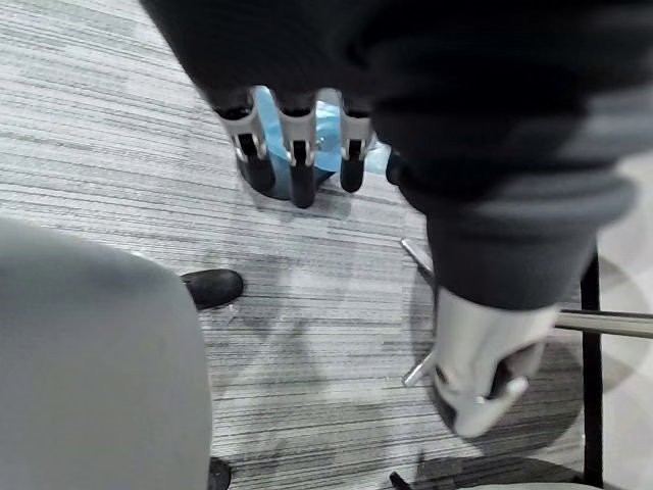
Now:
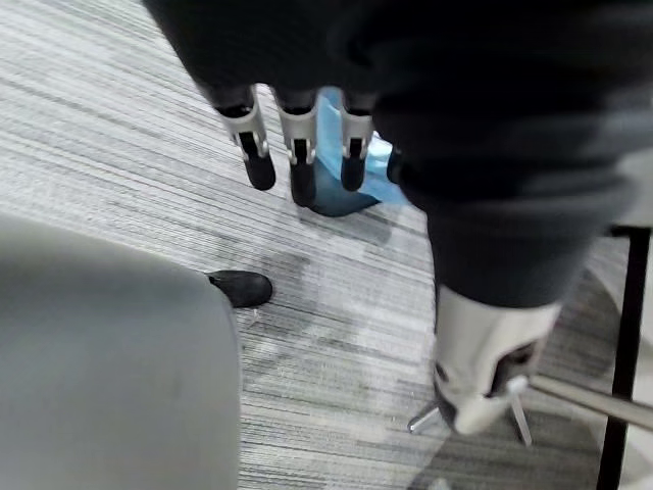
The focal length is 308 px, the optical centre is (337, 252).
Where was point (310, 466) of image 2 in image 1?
[317, 439]
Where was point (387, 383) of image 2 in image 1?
[374, 347]
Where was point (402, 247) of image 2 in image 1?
[364, 217]
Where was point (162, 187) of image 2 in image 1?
[105, 200]
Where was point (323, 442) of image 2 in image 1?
[325, 415]
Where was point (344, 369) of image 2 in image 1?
[330, 343]
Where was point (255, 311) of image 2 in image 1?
[231, 307]
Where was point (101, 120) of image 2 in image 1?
[23, 144]
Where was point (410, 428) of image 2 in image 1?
[404, 383]
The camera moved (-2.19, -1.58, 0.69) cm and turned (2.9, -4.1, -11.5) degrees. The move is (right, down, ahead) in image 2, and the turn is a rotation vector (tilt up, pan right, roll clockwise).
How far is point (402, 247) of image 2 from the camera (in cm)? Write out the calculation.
Same point in image 1: (364, 217)
Lens distortion: small
With the camera's turn undone = (364, 217) rotated by (-2.9, 4.1, 11.5) degrees = (391, 241)
Disparity in x = 391 - 402 = -11 px
Pixels from centre = 391 - 337 = 54 px
Depth = (focal length * move right - pixels from centre * move ahead) / disparity = (308 * (-2.19) - 54 * 0.69) / (-11) = (-674.52 - 37.26) / (-11) = -711.78 / (-11) = 64.7 cm
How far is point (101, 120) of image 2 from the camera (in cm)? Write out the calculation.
Same point in image 1: (23, 144)
Lens distortion: small
With the camera's turn undone = (23, 144) rotated by (-2.9, 4.1, 11.5) degrees = (94, 114)
Disparity in x = 94 - 101 = -7 px, too small to triangulate
Estimated depth ≈ 48.6 cm
